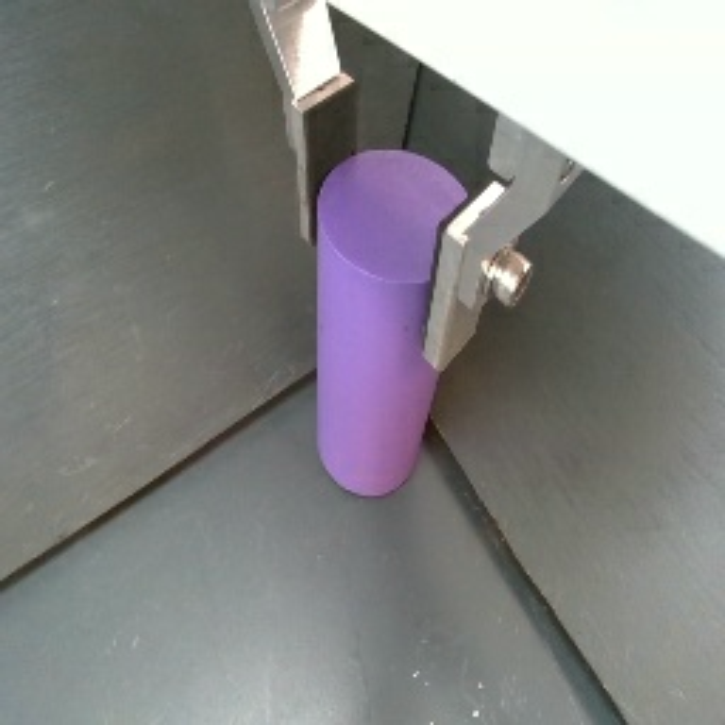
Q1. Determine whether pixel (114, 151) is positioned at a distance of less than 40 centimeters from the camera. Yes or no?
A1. yes

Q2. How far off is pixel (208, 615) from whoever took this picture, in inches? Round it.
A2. It's 7 inches away.

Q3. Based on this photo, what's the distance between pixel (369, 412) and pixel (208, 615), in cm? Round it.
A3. Around 9 centimeters, point to point.

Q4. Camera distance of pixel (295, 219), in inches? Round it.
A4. Roughly 8 inches.

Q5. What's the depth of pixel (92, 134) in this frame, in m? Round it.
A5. Roughly 0.18 meters.

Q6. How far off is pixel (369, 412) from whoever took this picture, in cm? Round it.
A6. Maybe 17 centimeters.

